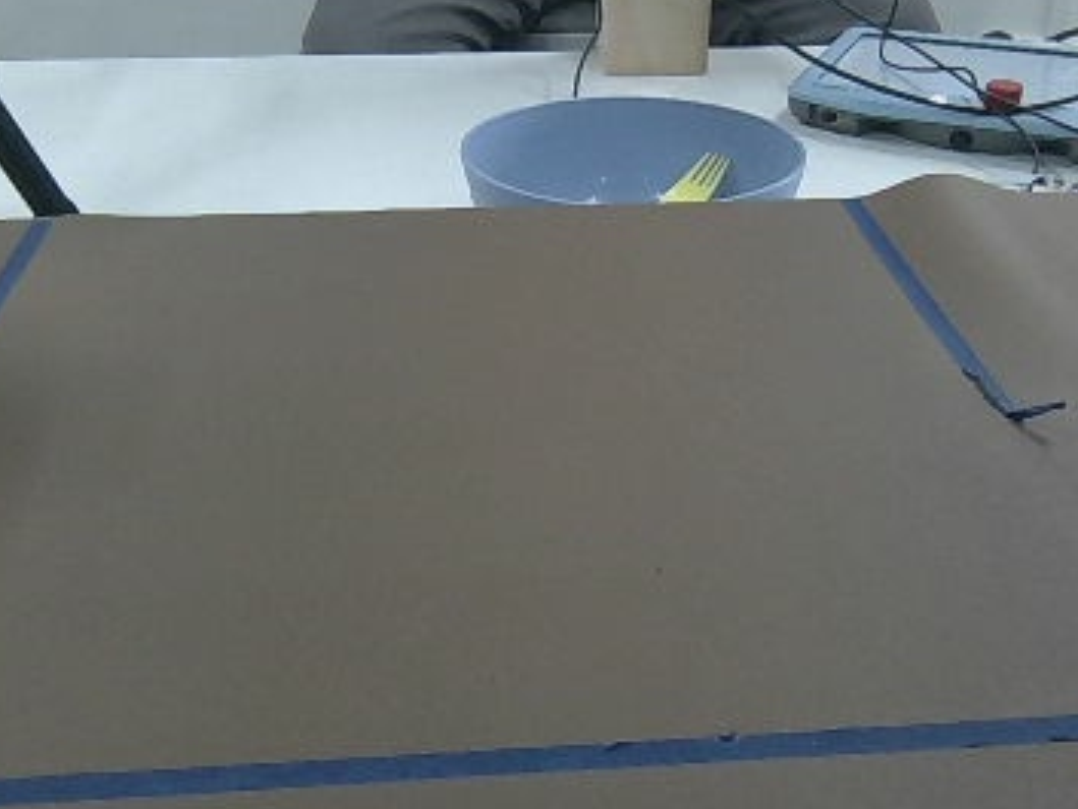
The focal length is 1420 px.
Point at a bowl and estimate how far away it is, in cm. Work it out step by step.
Location: (615, 148)
Edge pixels: (462, 154), (801, 145)
Apparent size = √((801 − 462)² + (154 − 145)²) = 339 px
True size ≈ 19.6 cm
Depth = focal length × true size ÷ apparent size = 1420 × 19.6 ÷ 339 = 82.1 cm
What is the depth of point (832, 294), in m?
0.622
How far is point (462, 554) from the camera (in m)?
0.449
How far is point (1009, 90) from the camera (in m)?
1.077
